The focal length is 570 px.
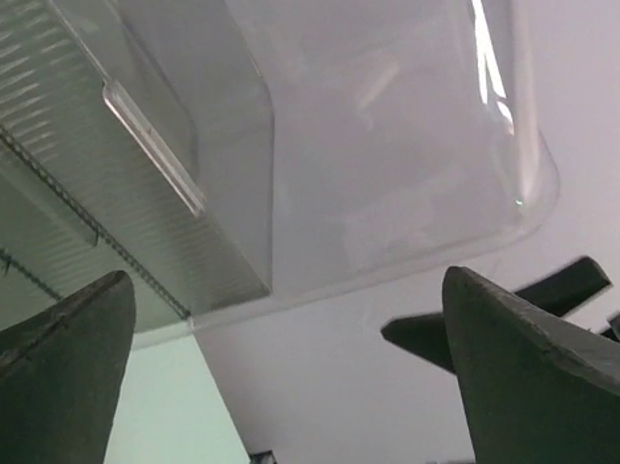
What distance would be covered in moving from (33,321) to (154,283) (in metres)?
0.180

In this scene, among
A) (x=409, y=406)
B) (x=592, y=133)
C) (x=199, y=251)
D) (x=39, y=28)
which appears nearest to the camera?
(x=39, y=28)

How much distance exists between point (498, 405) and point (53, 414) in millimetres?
82

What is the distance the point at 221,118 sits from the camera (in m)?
0.418

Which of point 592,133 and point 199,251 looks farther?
point 592,133

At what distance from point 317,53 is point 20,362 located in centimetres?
36.9

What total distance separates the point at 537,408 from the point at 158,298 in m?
0.228

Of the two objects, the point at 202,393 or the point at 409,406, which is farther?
the point at 409,406

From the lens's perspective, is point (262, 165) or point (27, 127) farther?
point (262, 165)

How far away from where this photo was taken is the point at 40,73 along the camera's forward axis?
19.2cm

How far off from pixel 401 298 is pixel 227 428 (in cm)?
22.1

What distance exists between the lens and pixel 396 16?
41.4 cm

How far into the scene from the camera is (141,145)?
21.0 cm

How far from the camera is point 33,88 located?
0.195m

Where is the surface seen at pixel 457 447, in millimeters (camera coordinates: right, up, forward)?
(163, -240, 646)

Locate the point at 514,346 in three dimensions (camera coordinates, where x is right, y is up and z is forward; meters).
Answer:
(0.036, -0.020, 0.103)

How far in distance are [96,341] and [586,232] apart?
533mm

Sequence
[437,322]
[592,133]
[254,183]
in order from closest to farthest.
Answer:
[437,322]
[254,183]
[592,133]

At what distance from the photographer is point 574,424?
8.2cm

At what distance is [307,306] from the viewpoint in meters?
0.610

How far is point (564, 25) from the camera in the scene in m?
0.499

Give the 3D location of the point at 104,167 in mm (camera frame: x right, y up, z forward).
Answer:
(-83, 26, 226)

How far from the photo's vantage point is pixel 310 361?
62.9cm
